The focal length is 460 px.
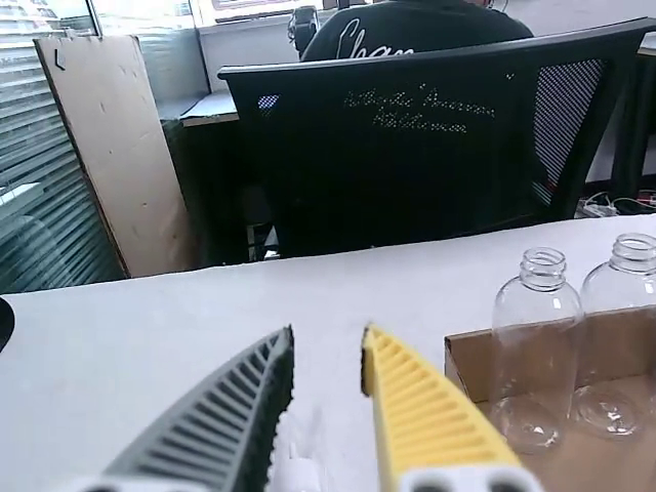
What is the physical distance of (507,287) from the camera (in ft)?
0.733

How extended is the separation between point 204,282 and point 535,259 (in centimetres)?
34.0

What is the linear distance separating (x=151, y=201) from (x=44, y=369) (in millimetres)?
895

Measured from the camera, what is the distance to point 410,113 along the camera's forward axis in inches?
20.56

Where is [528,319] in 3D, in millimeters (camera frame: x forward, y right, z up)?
(220, 95, -35)

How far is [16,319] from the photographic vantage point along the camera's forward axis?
451 mm

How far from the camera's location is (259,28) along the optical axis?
73.17 inches

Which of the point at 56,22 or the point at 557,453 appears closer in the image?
the point at 557,453

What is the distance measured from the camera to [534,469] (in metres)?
0.242

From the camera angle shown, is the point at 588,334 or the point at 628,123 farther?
the point at 628,123

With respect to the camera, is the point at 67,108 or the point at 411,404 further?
the point at 67,108

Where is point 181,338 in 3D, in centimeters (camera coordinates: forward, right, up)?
(38.9, -12.3, -7.8)

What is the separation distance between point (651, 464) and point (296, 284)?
0.969 feet

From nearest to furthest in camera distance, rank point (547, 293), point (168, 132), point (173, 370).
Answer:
point (547, 293) → point (173, 370) → point (168, 132)

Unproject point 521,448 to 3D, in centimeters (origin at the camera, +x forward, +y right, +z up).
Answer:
(25.3, 10.5, -11.0)

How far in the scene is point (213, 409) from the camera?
94 mm

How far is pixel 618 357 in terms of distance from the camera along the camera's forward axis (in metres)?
0.253

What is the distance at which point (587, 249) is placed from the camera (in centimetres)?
42.7

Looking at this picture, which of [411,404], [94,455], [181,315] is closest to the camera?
[411,404]

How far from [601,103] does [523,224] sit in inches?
7.85

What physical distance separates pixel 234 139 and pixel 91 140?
84.6 centimetres

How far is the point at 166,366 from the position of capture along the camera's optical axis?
1.180 feet

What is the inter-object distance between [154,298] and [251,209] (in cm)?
156.5
